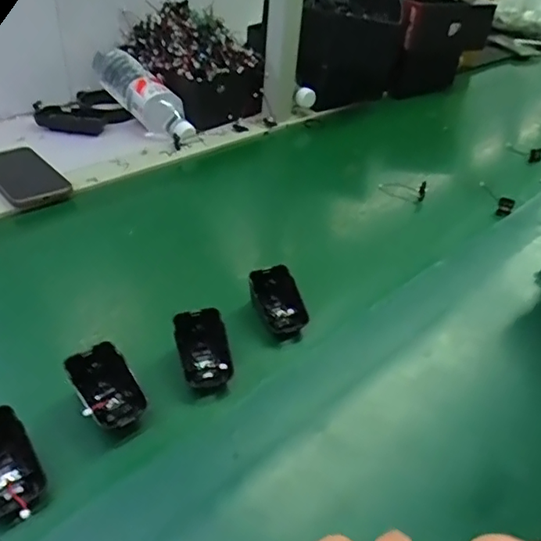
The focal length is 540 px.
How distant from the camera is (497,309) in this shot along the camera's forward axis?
59.5 centimetres

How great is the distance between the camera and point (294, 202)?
100.3 centimetres

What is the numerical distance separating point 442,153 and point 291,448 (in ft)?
2.55

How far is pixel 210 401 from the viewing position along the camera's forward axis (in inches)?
17.95

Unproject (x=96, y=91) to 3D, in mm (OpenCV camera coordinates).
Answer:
(-292, -299, 899)

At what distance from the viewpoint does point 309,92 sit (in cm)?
92.0

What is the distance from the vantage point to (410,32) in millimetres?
1016

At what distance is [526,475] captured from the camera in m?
0.45

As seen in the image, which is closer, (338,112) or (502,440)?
(502,440)

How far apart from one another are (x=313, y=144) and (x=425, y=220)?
30.7 centimetres

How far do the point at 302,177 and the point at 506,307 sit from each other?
48.2cm

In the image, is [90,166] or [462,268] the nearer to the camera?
[462,268]

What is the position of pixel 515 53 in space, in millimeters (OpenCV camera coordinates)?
(650, -576, 1424)

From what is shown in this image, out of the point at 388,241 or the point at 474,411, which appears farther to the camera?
the point at 388,241

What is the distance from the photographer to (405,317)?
0.54m

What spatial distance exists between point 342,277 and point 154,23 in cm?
51.9

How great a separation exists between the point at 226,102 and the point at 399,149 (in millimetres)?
355

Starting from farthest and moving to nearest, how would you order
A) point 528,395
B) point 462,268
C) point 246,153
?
point 246,153, point 462,268, point 528,395

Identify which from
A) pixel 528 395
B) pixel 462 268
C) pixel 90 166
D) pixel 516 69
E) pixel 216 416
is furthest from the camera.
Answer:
pixel 516 69

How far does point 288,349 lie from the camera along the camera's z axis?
0.51 meters

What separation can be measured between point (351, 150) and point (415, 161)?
143mm

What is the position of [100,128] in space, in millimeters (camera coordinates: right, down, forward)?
(-270, -226, 854)

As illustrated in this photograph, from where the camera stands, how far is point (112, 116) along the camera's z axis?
2.865 ft
